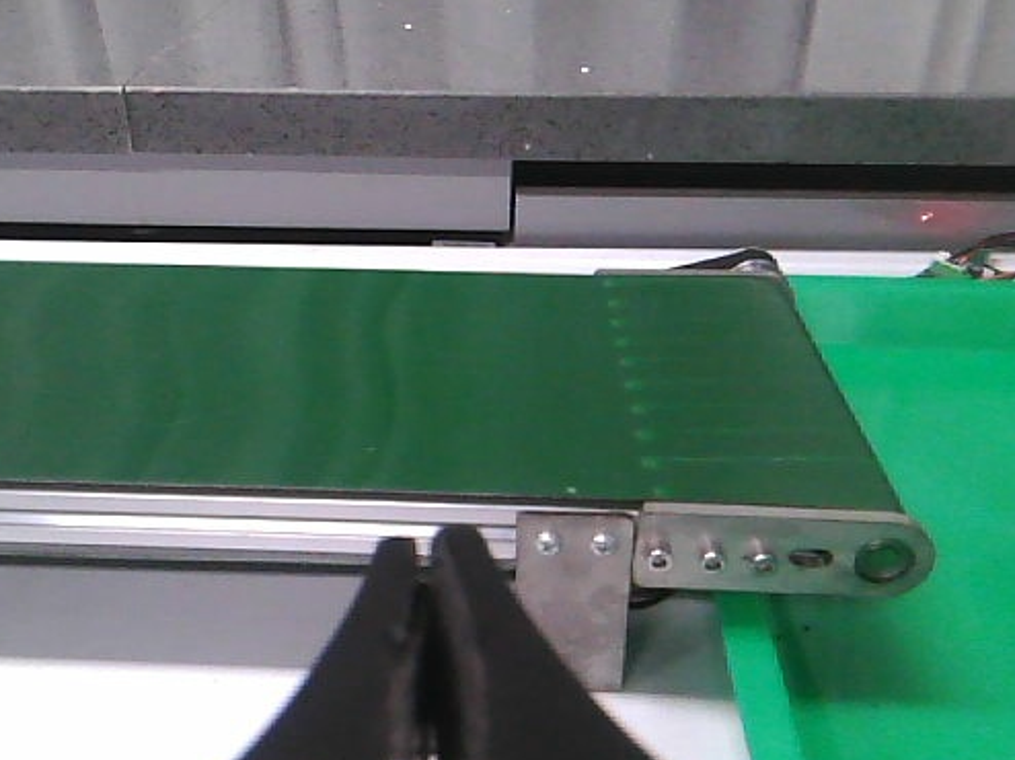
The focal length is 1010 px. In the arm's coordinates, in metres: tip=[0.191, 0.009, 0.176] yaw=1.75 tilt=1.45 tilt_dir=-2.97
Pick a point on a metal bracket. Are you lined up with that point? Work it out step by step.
Metal bracket: pixel (576, 557)
Where the gripper would land if lowered vertically: below the picture
Error right in the picture ≈ 0.042 m
Error up in the picture ≈ 0.146 m
Picture right, in the arm's axes = (cos(yaw), sin(yaw)) = (cos(1.75), sin(1.75)) = (-0.178, 0.984)
Picture up, in the arm's axes = (-sin(yaw), cos(yaw)) = (-0.984, -0.178)
Move = error right * picture right + error up * picture up = 0.042 * (-0.178, 0.984) + 0.146 * (-0.984, -0.178) = (-0.151, 0.015) m
Goal = tip + move = (0.191, 0.009) + (-0.151, 0.015) = (0.040, 0.024) m
Length of the move = sqrt((-0.151)^2 + 0.015^2) = 0.152 m
Lined up (within 0.02 m)? 0.152 >= 0.02, so no
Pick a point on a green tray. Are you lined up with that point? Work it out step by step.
Green tray: pixel (917, 717)
Where the gripper would land if lowered vertically: below the picture
Error right in the picture ≈ 0.146 m
Error up in the picture ≈ 0.131 m
Picture right, in the arm's axes = (cos(yaw), sin(yaw)) = (cos(1.75), sin(1.75)) = (-0.178, 0.984)
Picture up, in the arm's axes = (-sin(yaw), cos(yaw)) = (-0.984, -0.178)
Move = error right * picture right + error up * picture up = 0.146 * (-0.178, 0.984) + 0.131 * (-0.984, -0.178) = (-0.155, 0.120) m
Goal = tip + move = (0.191, 0.009) + (-0.155, 0.120) = (0.036, 0.129) m
Length of the move = sqrt((-0.155)^2 + 0.120^2) = 0.196 m
Lined up (within 0.02 m)? 0.196 >= 0.02, so no
